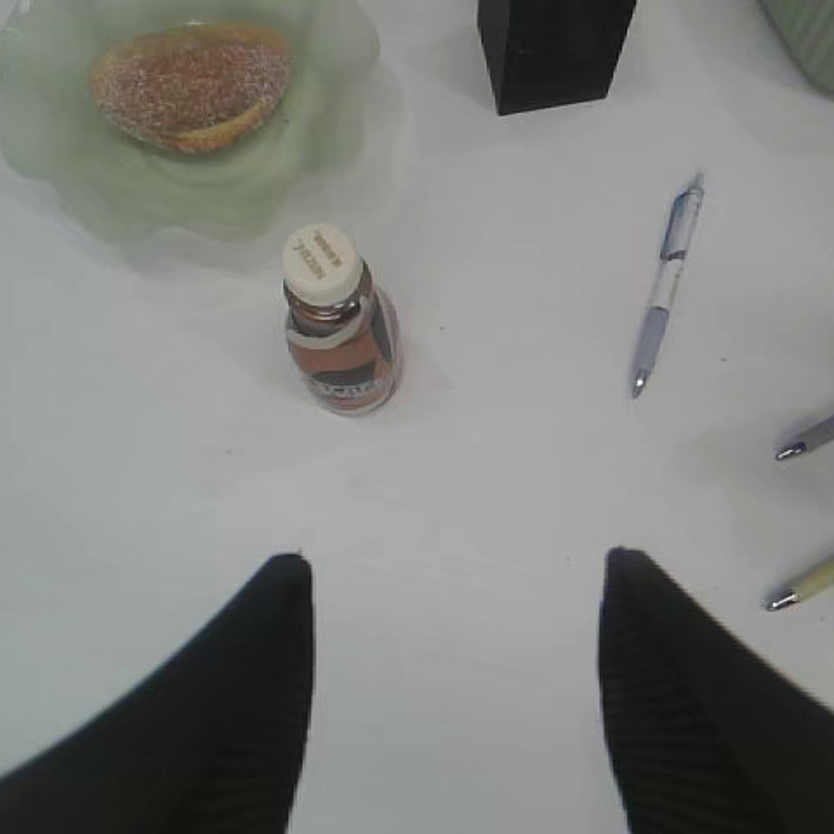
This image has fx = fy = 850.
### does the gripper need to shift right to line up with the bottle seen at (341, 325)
No.

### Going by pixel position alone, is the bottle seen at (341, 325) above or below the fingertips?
Above.

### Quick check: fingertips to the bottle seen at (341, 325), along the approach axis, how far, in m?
Approximately 0.257 m.

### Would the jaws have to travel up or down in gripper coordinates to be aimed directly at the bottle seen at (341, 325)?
Down.

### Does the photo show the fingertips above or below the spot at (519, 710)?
Above.

